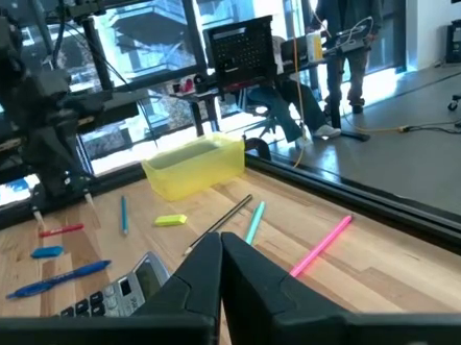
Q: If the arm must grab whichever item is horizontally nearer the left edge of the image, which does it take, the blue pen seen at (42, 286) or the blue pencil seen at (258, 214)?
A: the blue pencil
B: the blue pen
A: B: the blue pen
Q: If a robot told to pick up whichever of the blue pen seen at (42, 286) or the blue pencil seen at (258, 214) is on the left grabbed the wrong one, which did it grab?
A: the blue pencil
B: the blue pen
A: A: the blue pencil
